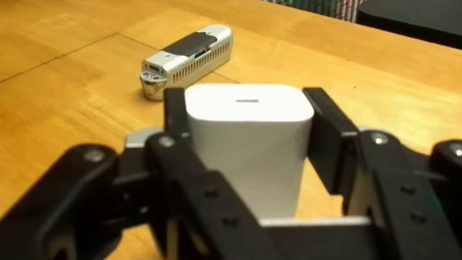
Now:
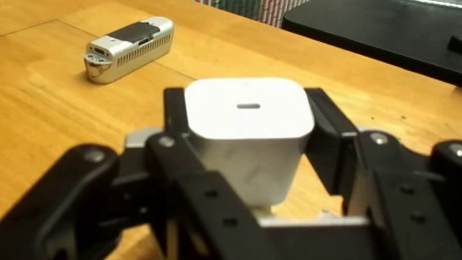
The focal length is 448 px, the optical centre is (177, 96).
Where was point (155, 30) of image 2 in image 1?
[212, 40]
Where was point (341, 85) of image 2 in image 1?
[426, 86]
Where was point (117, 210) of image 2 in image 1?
on the gripper
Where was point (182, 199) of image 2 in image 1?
on the gripper
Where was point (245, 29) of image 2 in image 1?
[313, 27]
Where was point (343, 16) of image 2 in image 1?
[428, 2]
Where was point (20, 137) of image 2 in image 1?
hidden
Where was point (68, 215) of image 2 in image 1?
on the gripper
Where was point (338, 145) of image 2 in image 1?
on the gripper
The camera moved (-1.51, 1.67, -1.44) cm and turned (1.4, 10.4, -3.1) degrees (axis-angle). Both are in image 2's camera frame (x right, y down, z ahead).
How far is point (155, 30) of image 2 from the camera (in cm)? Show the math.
Match in image 1: (212, 40)
Lens distortion: small
Without the rotation = (212, 40) rotated by (-1.4, -10.4, 3.1) degrees = (133, 51)
Disparity in x = 133 − 155 = -22 px
Pixels from centre = 133 − 177 = -44 px
Depth = (focal length × move right − pixels from centre × move ahead) / disparity = (448 × (-1.51) − (-44) × (-1.44)) / (-22) = (-676.48 − 63.36) / (-22) = -739.84 / (-22) = 33.6 cm
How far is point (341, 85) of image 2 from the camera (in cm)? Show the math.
Match in image 1: (426, 86)
Lens distortion: small
Without the rotation = (426, 86) rotated by (-1.4, -10.4, 3.1) degrees = (328, 108)
Disparity in y = 108 − 85 = 23 px
Pixels from centre = 108 − 96 = 12 px
Depth = (focal length × move down − pixels from centre × move ahead) / disparity = (448 × 1.67 − 12 × (-1.44)) / 23 = (748.16 − (-17.28)) / 23 = 765.44 / 23 = 33.3 cm
